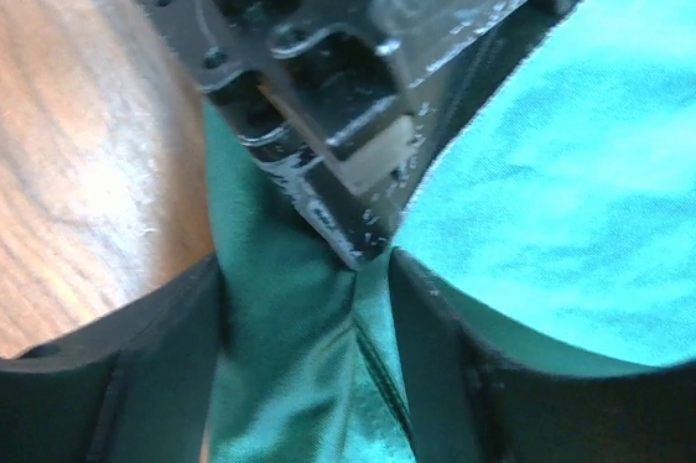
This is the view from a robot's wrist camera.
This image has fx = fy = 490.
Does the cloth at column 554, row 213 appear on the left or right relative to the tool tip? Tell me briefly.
Right, as far as I can tell.
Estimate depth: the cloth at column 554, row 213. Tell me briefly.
Approximately 6.3 inches.
